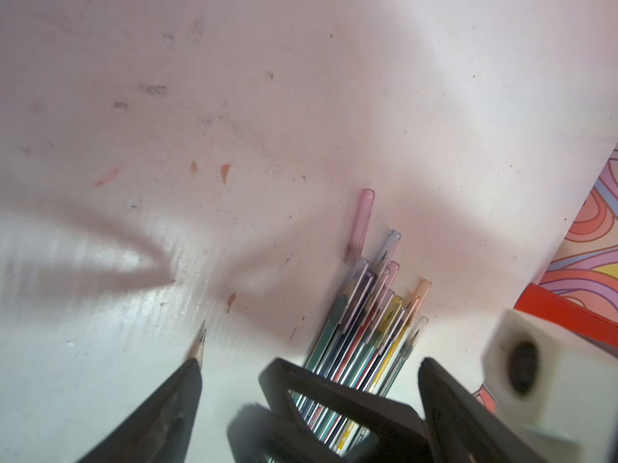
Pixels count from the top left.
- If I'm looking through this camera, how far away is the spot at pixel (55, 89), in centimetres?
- Its depth is about 7.3 cm.
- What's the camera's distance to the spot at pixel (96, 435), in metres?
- It's 0.120 m away.
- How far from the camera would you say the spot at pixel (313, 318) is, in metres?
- 0.179 m from the camera.
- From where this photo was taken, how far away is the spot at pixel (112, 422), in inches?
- It's about 4.8 in away.
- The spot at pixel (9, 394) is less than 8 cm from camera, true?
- No
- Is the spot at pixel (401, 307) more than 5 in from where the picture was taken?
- Yes
